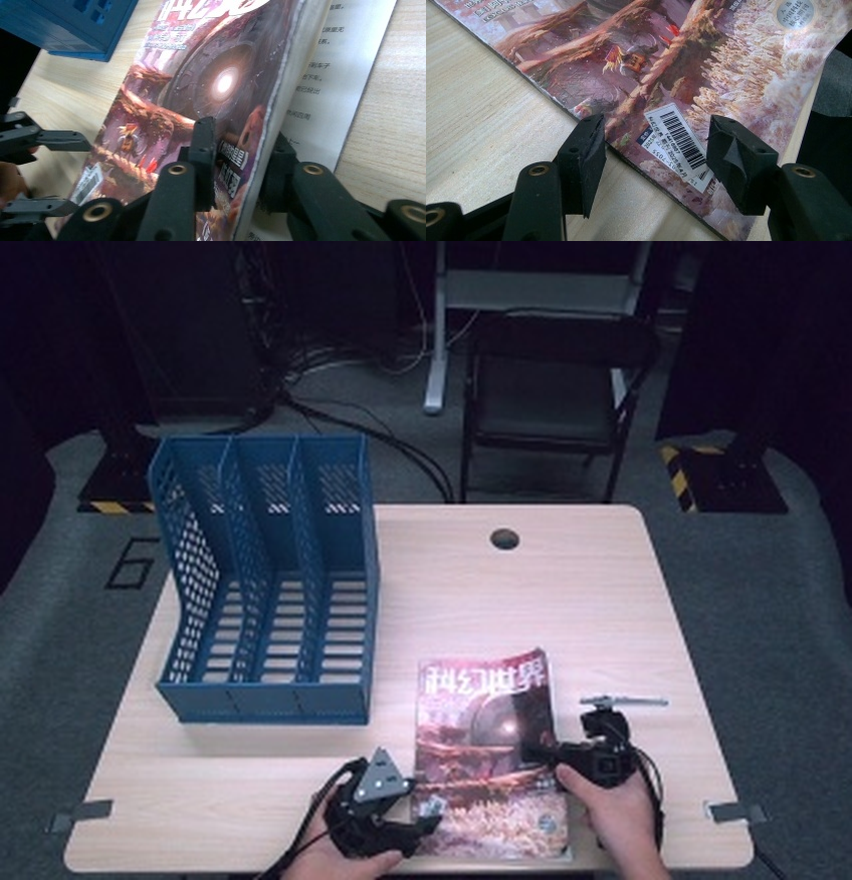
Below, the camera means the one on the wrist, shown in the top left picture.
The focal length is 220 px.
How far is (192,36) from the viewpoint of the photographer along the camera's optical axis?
0.166 m

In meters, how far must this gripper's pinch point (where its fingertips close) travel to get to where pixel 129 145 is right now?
0.091

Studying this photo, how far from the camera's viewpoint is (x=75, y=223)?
51mm

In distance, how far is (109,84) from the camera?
237 mm

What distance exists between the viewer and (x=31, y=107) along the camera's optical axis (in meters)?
0.369

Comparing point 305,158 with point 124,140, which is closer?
point 305,158

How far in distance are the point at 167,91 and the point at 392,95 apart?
0.427 ft

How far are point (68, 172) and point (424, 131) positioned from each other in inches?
10.80

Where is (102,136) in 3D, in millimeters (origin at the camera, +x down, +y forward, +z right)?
(15, 193, -98)

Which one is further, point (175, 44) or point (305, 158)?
point (175, 44)

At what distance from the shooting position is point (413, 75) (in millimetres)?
88

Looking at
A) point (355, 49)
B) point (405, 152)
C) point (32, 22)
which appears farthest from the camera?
point (32, 22)

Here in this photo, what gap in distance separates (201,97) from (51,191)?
0.713 feet

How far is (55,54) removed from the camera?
374mm

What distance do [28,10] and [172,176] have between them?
0.245 metres

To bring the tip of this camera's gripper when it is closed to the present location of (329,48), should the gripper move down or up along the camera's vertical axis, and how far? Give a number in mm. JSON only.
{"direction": "up", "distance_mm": 43}

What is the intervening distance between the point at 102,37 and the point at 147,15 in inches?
2.27

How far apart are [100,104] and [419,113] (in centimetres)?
24.9

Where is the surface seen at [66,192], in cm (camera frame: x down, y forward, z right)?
(7.2, 21.5, -14.6)

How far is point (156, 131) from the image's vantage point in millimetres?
148

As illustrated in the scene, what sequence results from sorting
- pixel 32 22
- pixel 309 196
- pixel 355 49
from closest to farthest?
pixel 309 196
pixel 355 49
pixel 32 22

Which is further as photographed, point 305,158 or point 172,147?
point 172,147

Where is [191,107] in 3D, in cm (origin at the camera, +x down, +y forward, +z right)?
(-0.7, 12.9, -1.3)

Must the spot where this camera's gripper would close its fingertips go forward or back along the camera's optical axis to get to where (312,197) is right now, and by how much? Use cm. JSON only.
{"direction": "back", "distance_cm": 5.6}

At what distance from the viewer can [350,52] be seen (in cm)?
10.5

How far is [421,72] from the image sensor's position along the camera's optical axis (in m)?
0.087

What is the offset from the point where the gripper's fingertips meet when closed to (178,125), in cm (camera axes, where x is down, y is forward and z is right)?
(-0.4, 1.9, -2.9)
